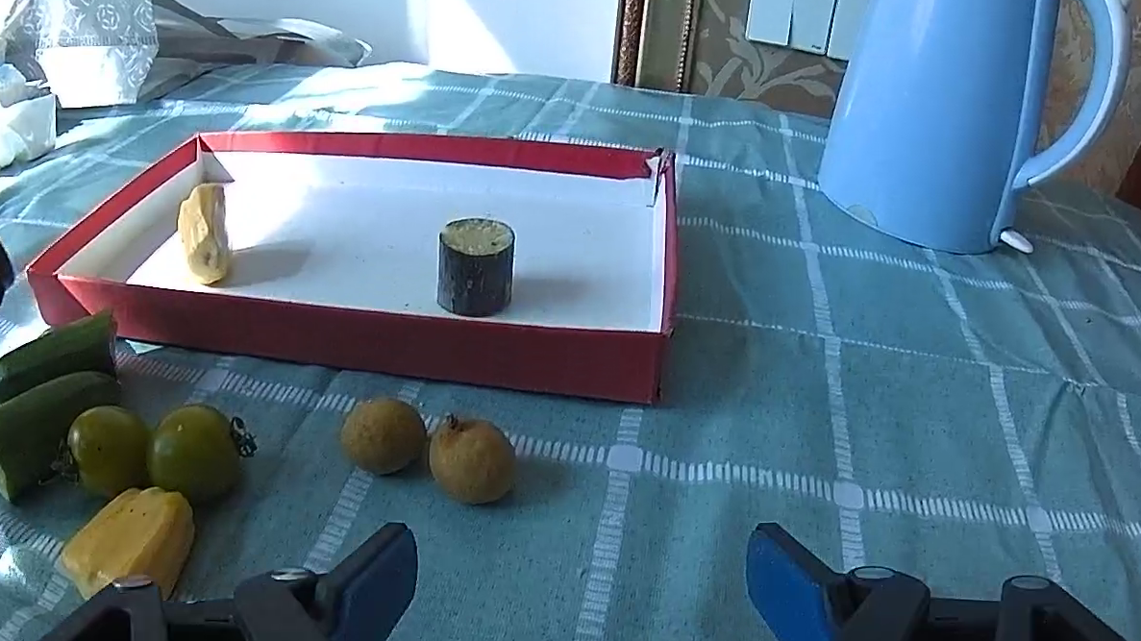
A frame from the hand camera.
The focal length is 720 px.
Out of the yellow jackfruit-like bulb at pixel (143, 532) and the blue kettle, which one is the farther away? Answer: the blue kettle
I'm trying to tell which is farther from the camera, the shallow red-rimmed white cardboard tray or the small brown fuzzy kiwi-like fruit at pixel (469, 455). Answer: the shallow red-rimmed white cardboard tray
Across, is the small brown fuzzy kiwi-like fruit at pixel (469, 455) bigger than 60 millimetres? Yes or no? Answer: no
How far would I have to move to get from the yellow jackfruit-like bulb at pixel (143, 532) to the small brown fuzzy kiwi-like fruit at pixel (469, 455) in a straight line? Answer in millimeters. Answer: about 111 millimetres
